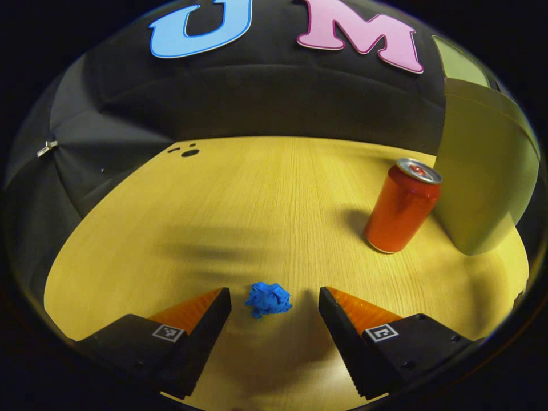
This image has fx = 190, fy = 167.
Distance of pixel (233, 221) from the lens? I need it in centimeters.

Approximately 24 cm.

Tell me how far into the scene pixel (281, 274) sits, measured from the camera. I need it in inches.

Maybe 7 in.

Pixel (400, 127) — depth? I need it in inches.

It's roughly 16 in from the lens.

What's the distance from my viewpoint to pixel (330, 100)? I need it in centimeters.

That's 39 cm.

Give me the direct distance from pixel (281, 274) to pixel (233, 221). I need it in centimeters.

Just about 11 cm.

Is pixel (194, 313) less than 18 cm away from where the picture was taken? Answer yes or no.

Yes.

